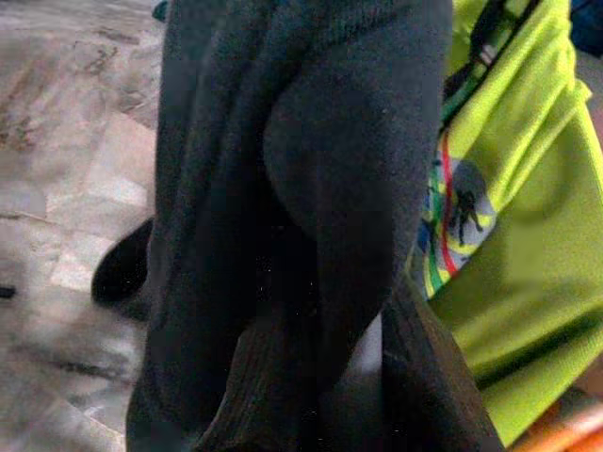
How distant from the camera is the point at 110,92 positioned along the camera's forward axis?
4.038 ft

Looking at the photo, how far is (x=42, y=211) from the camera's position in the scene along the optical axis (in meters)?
0.898

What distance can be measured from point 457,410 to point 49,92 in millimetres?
1422

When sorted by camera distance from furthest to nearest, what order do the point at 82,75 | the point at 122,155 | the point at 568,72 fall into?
the point at 82,75, the point at 122,155, the point at 568,72

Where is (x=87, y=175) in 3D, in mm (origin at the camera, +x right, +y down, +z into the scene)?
(-556, -119, 990)

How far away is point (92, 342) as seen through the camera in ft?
2.450

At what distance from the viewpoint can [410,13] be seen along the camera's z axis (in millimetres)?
53

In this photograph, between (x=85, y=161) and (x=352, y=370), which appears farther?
(x=85, y=161)

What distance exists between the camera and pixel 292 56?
0.059 meters

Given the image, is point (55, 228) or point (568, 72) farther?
point (55, 228)

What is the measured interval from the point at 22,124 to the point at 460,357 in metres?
1.301

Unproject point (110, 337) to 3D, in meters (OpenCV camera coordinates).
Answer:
(-0.379, 0.230, 0.758)

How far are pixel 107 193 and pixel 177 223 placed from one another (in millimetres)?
999

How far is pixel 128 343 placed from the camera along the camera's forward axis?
0.757 metres

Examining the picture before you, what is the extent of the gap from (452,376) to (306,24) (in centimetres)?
5.7

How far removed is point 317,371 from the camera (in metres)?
0.064

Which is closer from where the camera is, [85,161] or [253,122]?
[253,122]

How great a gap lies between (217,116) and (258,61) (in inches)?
0.52

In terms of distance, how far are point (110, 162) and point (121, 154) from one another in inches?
1.55

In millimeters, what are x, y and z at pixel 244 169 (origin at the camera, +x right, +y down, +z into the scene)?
(-11, -10, 72)

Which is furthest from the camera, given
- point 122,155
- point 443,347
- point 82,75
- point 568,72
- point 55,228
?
point 82,75

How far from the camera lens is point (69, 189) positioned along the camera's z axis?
950 mm

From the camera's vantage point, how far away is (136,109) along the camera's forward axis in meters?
1.203
